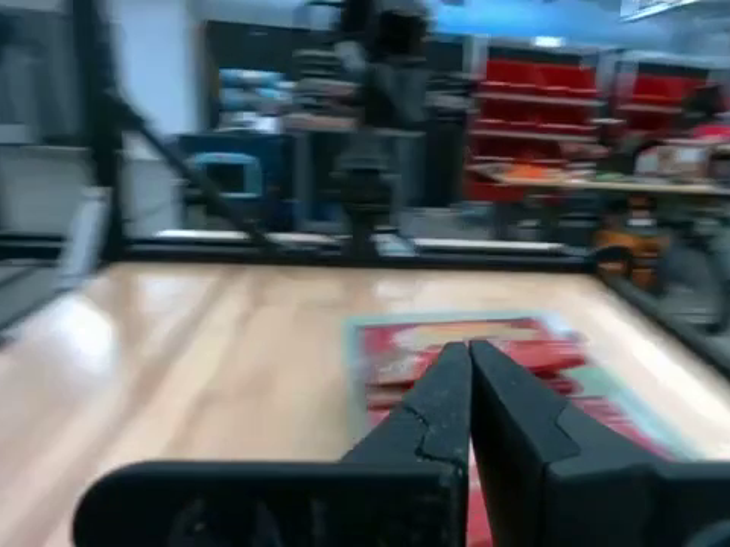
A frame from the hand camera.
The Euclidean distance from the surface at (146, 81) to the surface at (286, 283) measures four hundred ninety-six centimetres.
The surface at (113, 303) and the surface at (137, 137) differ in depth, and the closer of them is the surface at (113, 303).
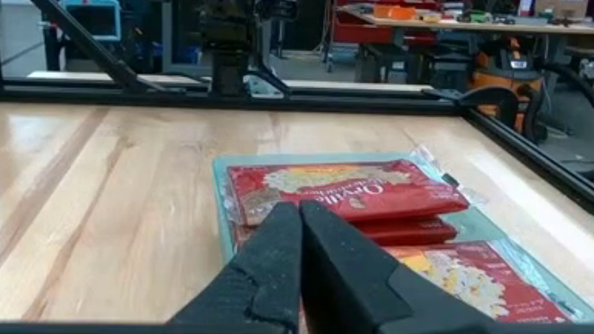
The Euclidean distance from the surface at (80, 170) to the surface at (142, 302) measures twenty-three centimetres.
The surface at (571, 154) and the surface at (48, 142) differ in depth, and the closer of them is the surface at (48, 142).
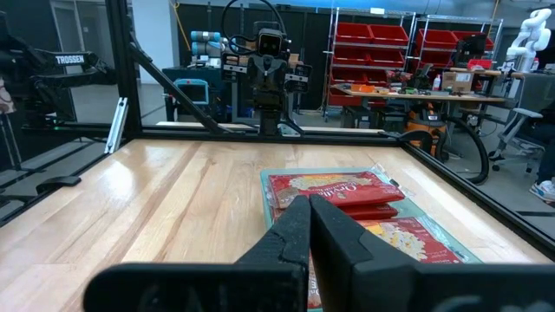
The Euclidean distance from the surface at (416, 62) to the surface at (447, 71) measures one hundred five centimetres.
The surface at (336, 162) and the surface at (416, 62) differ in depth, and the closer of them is the surface at (336, 162).
